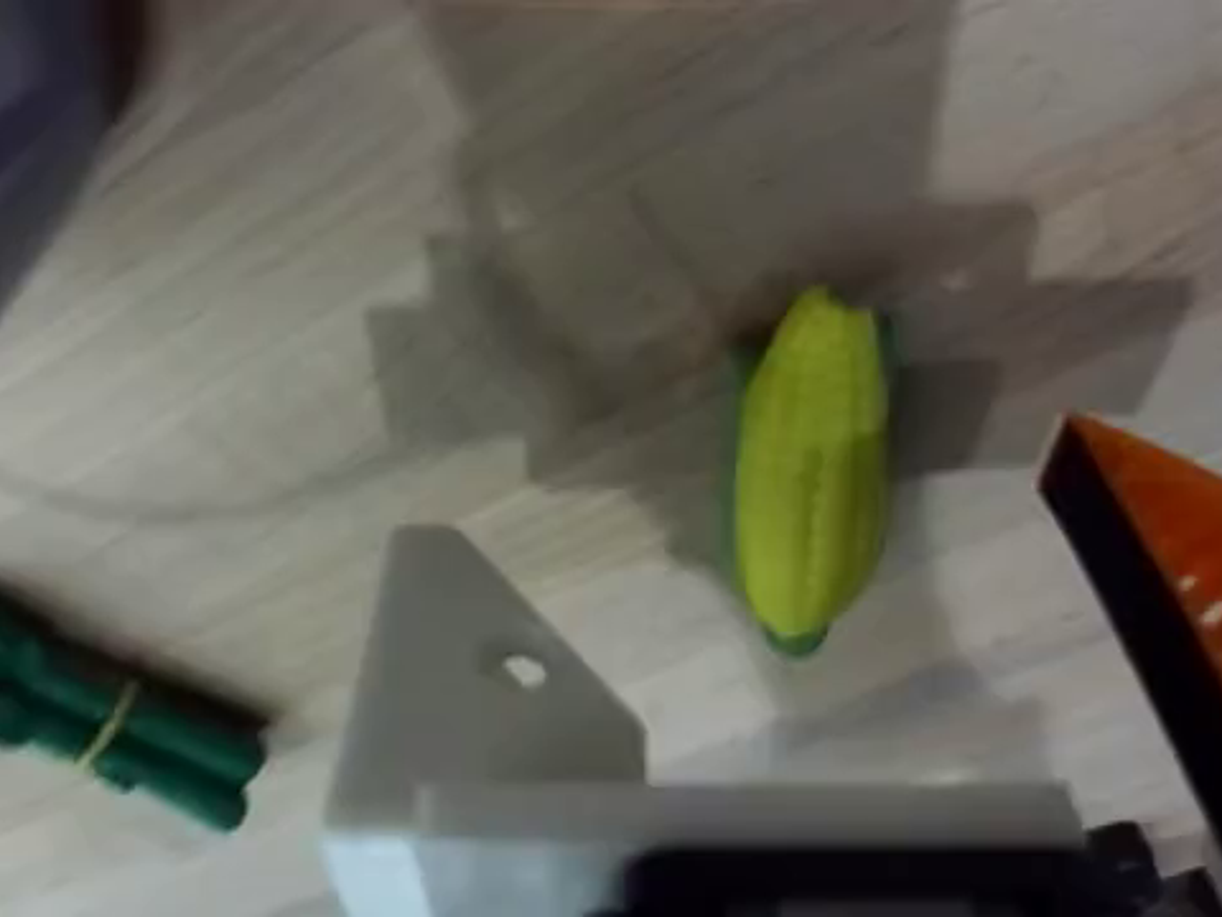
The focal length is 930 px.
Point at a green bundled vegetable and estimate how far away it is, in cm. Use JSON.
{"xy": [52, 714], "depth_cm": 22.0}
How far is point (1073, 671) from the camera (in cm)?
26.0
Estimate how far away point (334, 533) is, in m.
0.214
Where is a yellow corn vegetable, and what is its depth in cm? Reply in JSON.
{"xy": [810, 469], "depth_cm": 18.6}
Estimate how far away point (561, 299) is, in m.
0.191
